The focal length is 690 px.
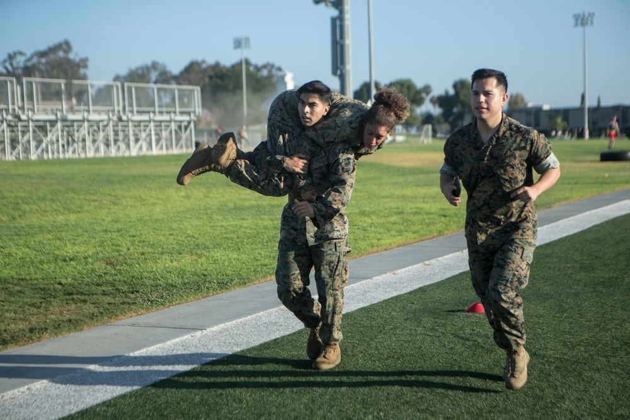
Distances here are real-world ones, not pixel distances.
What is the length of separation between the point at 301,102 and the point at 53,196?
14121mm

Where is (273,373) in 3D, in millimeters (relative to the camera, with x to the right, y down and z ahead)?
(-269, 1053, 4430)

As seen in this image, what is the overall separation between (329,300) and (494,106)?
1564 mm

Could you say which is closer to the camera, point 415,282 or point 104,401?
point 104,401

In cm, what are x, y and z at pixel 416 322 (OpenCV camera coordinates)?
(83, 91, 561)

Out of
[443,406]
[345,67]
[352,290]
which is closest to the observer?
[443,406]

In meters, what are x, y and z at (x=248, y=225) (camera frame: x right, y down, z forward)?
(-1.16, 0.26, 12.01)

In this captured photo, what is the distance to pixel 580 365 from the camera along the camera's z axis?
4.46 m

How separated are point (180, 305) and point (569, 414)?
378 cm

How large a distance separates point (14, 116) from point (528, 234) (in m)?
36.1

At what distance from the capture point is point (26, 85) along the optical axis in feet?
118

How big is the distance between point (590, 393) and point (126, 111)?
1578 inches

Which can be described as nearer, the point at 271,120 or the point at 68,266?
the point at 271,120

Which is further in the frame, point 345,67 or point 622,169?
point 622,169

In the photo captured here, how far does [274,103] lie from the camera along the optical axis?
14.4 ft

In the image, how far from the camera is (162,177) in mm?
22922

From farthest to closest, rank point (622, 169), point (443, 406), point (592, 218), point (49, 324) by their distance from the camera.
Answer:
point (622, 169) > point (592, 218) > point (49, 324) > point (443, 406)

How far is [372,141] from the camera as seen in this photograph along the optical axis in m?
4.14

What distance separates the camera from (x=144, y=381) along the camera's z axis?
4305mm

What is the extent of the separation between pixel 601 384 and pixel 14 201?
14410 millimetres

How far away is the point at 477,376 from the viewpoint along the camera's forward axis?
170 inches

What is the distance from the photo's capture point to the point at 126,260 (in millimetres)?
8641

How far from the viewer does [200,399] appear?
158 inches
